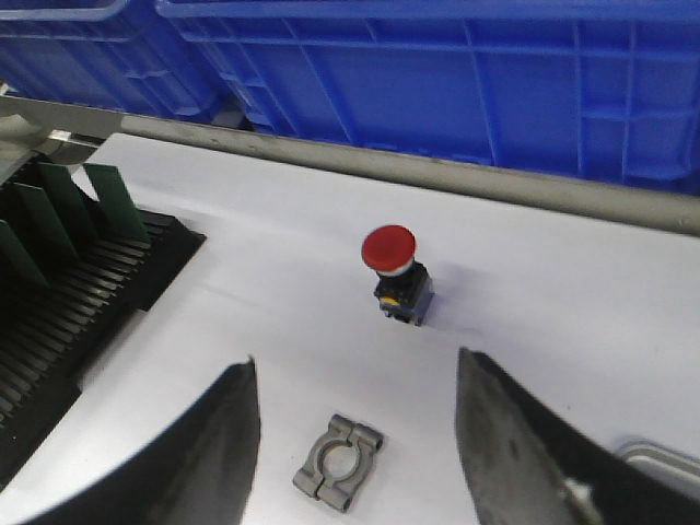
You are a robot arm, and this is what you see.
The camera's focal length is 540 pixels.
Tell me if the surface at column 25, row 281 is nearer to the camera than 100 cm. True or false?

true

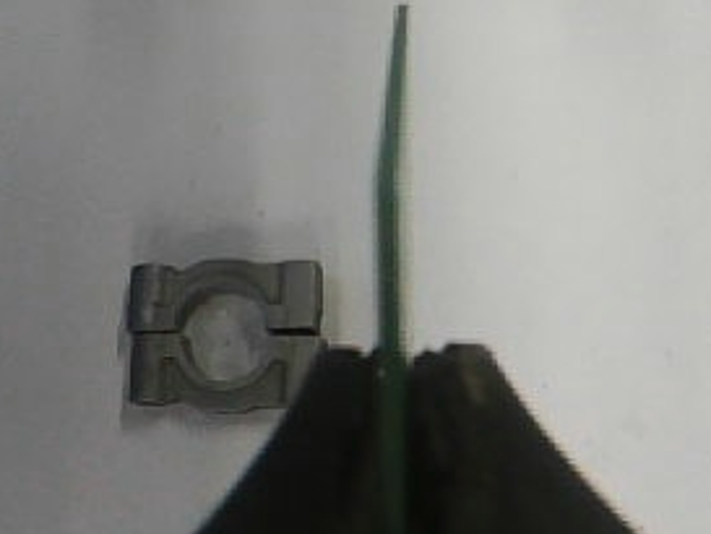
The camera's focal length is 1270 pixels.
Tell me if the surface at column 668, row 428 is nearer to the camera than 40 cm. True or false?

true

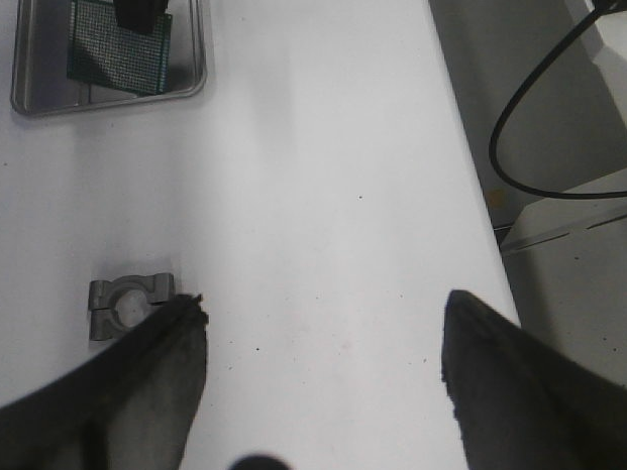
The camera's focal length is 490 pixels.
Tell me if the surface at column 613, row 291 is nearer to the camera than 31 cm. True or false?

false

